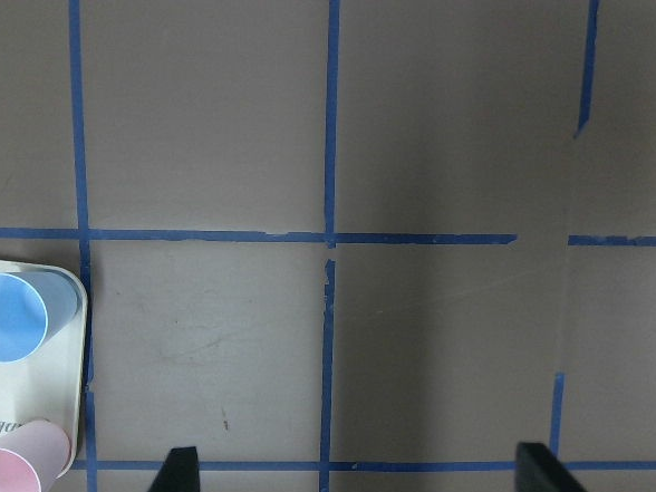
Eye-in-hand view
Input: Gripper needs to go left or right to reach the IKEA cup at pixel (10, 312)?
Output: Left
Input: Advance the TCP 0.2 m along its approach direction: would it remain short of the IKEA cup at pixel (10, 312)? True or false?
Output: True
